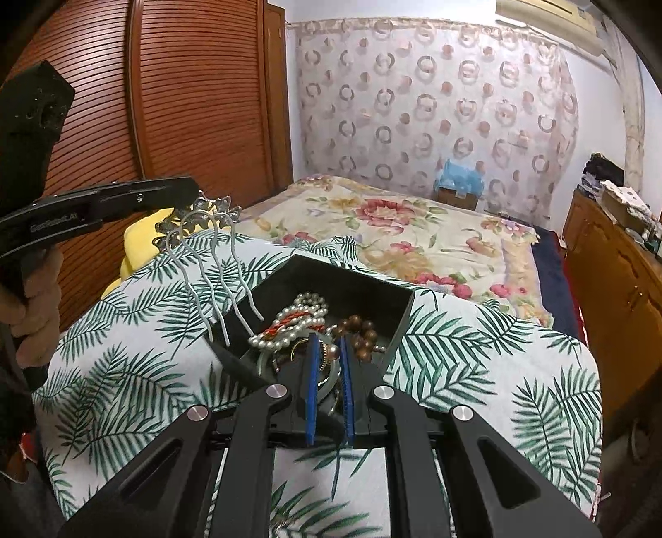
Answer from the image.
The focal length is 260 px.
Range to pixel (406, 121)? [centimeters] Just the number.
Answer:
163.0
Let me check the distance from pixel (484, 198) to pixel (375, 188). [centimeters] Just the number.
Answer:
98.8
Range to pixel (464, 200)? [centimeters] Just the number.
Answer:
154.5
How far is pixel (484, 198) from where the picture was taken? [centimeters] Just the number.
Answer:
164.9
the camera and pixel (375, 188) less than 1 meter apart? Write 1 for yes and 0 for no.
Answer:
0
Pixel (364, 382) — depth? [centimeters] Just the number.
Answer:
8.7
